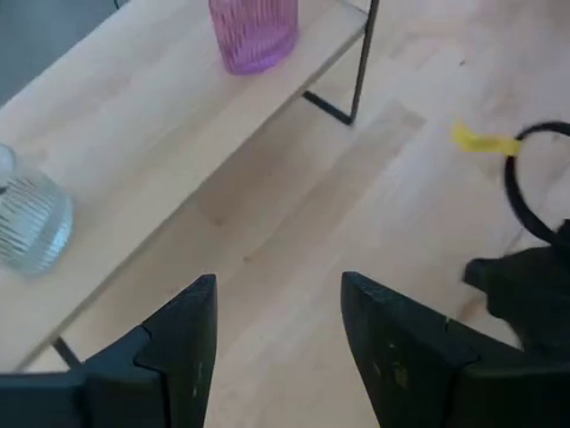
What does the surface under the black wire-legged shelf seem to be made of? It seems to be made of pale wood.
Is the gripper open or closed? It's open.
Say whether the pink vase at (253, 30) is less than 20 inches from the pincer tips. yes
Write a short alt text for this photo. A gripper's dark fingers hang over a pale surface beside a low shelf holding ribbed glass vessels.
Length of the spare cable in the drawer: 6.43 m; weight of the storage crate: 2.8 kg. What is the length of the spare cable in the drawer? 6.43 m
